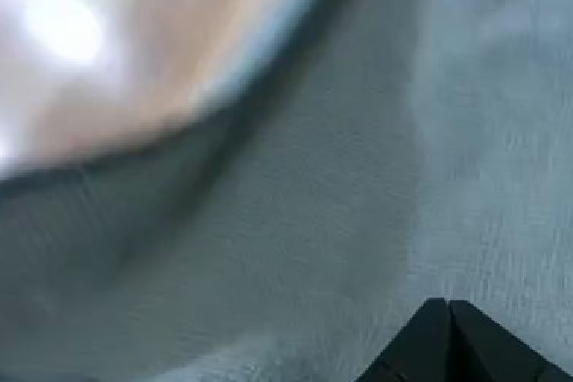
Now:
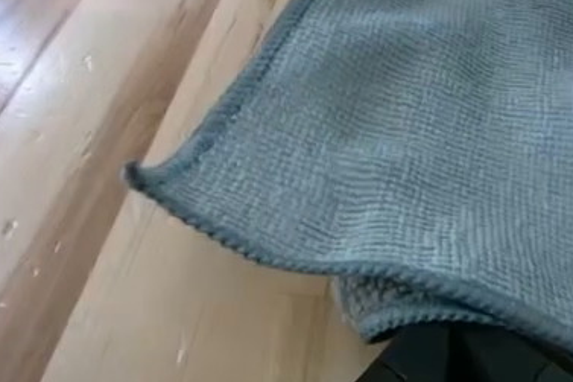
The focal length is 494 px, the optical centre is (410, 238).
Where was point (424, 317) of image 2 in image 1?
on the gripper
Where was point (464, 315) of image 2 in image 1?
on the gripper
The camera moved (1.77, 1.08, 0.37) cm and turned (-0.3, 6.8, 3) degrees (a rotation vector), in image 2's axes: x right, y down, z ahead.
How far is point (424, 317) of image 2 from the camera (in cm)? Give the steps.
Same point in image 1: it moves with the camera, so can't triangulate
Estimated depth ≈ 9.3 cm
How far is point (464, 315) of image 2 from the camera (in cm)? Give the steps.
Same point in image 1: it moves with the camera, so can't triangulate
Estimated depth ≈ 9.3 cm
